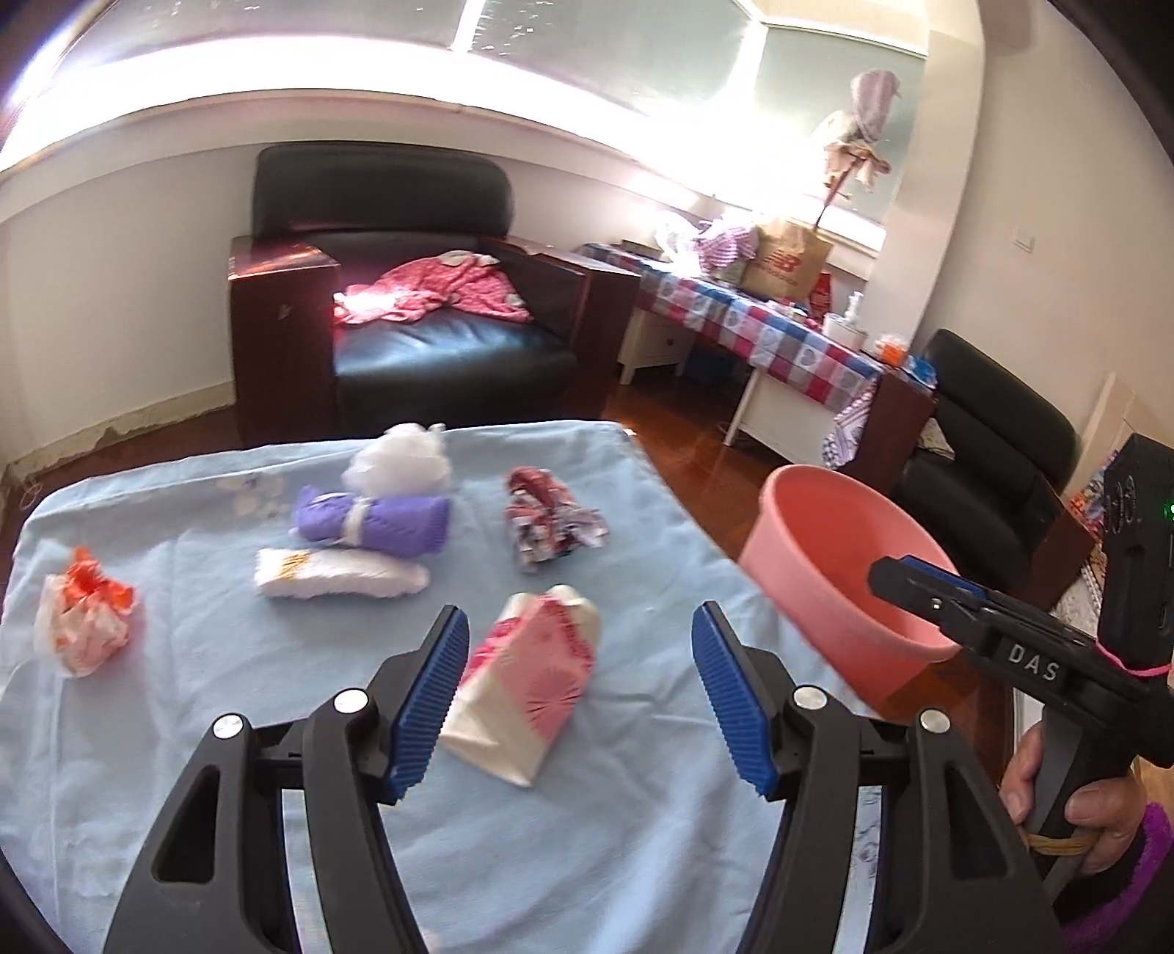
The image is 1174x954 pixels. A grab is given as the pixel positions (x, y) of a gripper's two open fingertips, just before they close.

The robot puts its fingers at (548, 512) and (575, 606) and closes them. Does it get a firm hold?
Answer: No

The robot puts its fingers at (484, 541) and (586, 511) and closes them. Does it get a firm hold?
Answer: Yes

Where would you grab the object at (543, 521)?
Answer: [[501, 571], [610, 540]]

